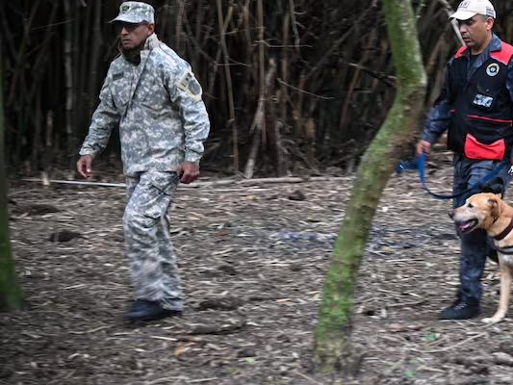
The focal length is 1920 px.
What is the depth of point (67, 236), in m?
12.133
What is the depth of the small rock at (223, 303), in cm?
982.8
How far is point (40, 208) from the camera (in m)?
13.414
